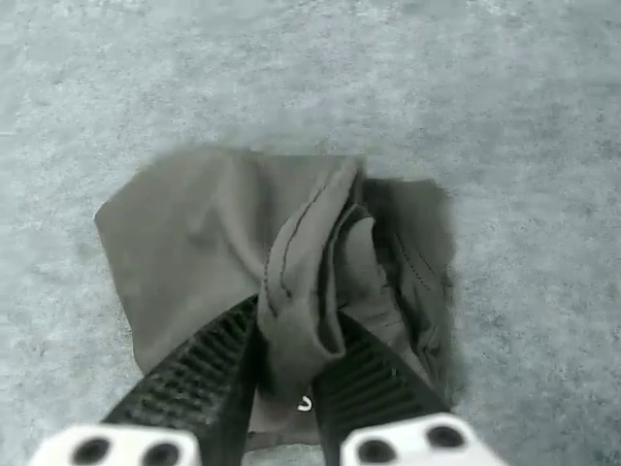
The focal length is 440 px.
Depth estimate for pixel (369, 404), please.
1) 16.1 cm
2) 8.8 cm
3) 4.9 cm
4) 2.7 cm
2
What's the distance from my viewpoint to pixel (170, 98)?
1) 25.2 cm
2) 40.5 cm
1
Pixel (331, 340) — depth?
1) 10.9 cm
2) 7.6 cm
1
